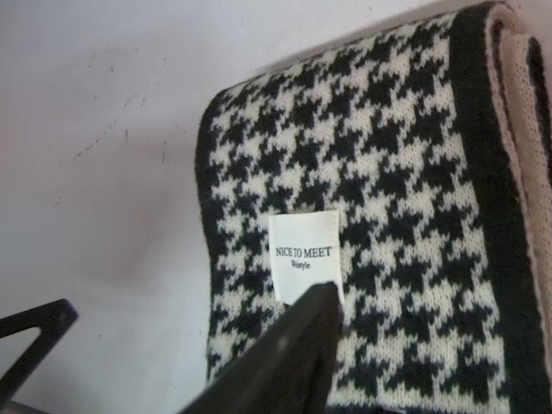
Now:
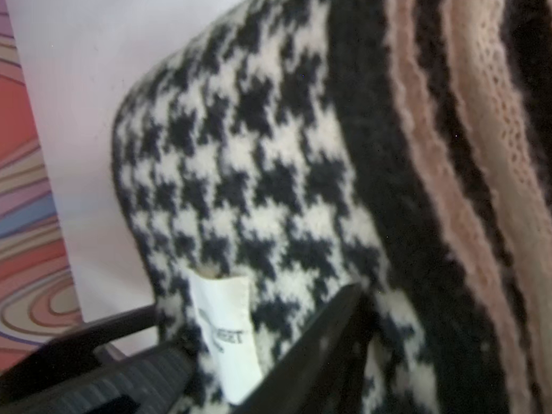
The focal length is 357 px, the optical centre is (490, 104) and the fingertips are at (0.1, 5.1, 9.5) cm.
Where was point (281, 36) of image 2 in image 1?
[409, 53]
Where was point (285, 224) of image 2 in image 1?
[381, 162]
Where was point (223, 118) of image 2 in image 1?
[351, 99]
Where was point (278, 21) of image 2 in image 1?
[405, 46]
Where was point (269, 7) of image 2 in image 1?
[396, 40]
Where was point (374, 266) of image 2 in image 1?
[450, 172]
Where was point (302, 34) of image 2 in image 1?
[427, 51]
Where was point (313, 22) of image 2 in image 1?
[436, 46]
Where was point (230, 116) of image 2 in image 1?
[357, 98]
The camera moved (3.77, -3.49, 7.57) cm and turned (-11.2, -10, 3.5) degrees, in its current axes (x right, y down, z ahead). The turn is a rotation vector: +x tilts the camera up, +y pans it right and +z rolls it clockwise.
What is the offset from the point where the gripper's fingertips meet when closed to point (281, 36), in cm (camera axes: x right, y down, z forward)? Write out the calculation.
Same point in image 1: (409, 53)
Lens distortion: small
With the camera's turn undone = (409, 53) rotated by (11.2, 10, -3.5) degrees = (465, -16)
Parallax in x = 465 - 281 = 184 px
Pixels from centre = 465 - 490 = -25 px
Depth = (focal length · move right - pixels from centre · move ahead) / parallax = (357 · 3.77 - (-25) · 7.57) / 184 = (1345.89 - (-189.25)) / 184 = 1535.14 / 184 = 8.3 cm
Right of the camera = (x - centre x) · depth / focal length = (281 - 490) · 8.3 / 357 = -4.9 cm
Down from the camera = (y - centre y) · depth / focal length = (36 - 104) · 8.3 / 357 = -1.6 cm
Offset = (right, down, depth) - fingertips = (-4.9, -1.6, 8.3) - (0.1, 5.1, 9.5) = (-5.0, -6.7, -1.2) cm
If I closed now, would that point be between the fingertips? no
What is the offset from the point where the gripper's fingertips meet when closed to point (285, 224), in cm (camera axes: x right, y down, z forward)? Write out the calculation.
Same point in image 1: (381, 162)
Lens distortion: small
With the camera's turn undone = (381, 162) rotated by (11.2, 10, -3.5) degrees = (449, 95)
Parallax in x = 449 - 285 = 164 px
Pixels from centre = 449 - 490 = -41 px
Depth = (focal length · move right - pixels from centre · move ahead) / parallax = (357 · 3.77 - (-41) · 7.57) / 164 = (1345.89 - (-310.37)) / 164 = 1656.26 / 164 = 10.1 cm
Right of the camera ≈ -5.8 cm
Down from the camera ≈ 3.2 cm
Offset = (right, down, depth) - fingertips = (-5.8, 3.2, 10.1) - (0.1, 5.1, 9.5) = (-5.9, -1.9, 0.6) cm
If I closed now, would that point be between the fingertips? no
